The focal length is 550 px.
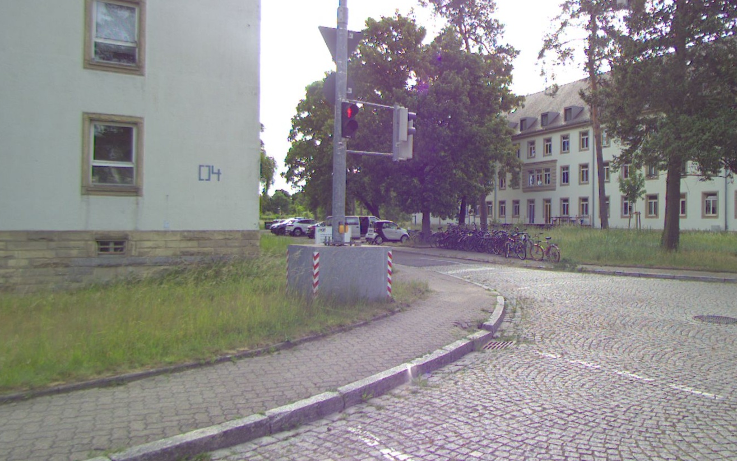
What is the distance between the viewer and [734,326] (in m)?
7.57

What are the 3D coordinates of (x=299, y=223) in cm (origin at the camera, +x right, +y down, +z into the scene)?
(-637, -66, 5288)

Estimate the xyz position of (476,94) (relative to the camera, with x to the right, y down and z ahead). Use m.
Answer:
(6.33, -7.63, 31.44)

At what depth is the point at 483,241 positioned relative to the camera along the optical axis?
25.9m

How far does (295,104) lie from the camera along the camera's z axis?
59.5m

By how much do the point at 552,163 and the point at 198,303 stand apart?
195 feet

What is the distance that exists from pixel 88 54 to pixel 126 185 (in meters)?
3.72

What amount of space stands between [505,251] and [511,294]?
9.72m

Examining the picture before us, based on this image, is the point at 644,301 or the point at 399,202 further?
the point at 399,202

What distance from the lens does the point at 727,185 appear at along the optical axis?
42548 millimetres

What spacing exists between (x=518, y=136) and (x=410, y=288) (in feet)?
200

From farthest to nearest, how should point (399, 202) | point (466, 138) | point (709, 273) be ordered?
point (399, 202) > point (466, 138) > point (709, 273)

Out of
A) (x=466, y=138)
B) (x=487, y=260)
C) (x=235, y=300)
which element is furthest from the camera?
(x=466, y=138)

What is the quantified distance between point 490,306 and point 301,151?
160ft

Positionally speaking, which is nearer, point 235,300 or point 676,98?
point 235,300

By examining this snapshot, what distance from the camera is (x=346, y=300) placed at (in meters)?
8.98

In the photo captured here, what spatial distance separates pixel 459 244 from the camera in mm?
27878

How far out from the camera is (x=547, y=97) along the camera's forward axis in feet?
231

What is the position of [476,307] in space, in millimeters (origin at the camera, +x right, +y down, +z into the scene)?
(1878, 1268, 9423)

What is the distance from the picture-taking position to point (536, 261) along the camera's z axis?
62.8 ft

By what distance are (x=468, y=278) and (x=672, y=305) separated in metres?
5.73

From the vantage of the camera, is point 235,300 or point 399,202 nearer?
point 235,300

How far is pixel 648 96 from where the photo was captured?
21295 millimetres
